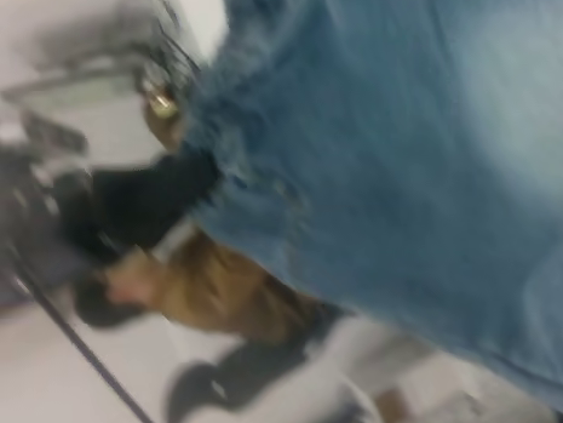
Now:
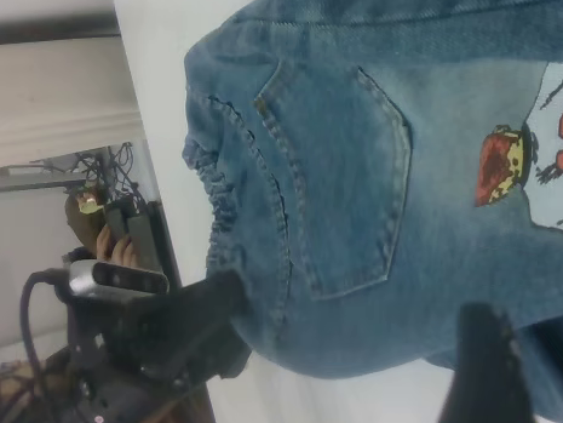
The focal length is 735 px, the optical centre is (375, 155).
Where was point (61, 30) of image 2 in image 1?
out of view
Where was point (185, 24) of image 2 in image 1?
out of view
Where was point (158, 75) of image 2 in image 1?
out of view
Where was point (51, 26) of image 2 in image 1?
out of view
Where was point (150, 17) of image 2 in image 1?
out of view
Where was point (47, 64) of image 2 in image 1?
out of view
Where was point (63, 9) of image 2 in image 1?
out of view
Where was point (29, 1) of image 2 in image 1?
out of view
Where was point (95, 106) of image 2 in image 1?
out of view
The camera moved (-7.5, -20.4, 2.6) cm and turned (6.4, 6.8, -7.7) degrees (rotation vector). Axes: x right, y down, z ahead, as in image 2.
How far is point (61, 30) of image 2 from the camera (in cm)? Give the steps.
Same point in image 1: out of view, so can't triangulate
Depth by eye: about 86.2 cm
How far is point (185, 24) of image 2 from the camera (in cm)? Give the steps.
Same point in image 1: out of view, so can't triangulate
Depth by eye: about 57.0 cm
